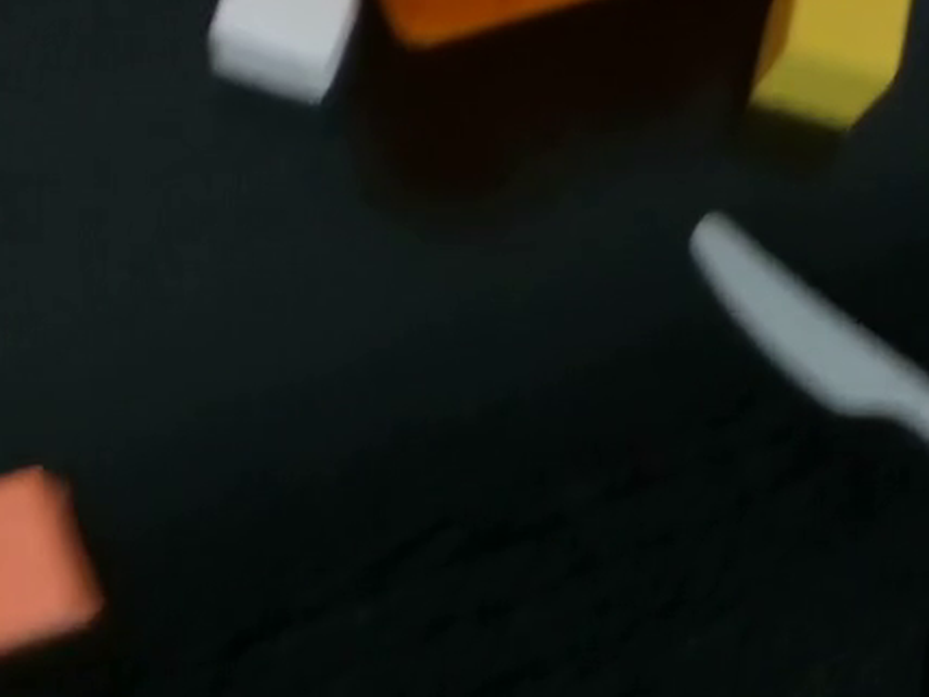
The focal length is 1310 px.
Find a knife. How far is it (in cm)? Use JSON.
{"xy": [825, 355], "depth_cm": 41.7}
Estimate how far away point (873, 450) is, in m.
0.410
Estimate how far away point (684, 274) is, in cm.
42.0
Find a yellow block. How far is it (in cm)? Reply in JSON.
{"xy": [841, 14], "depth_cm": 41.3}
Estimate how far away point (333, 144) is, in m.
0.417
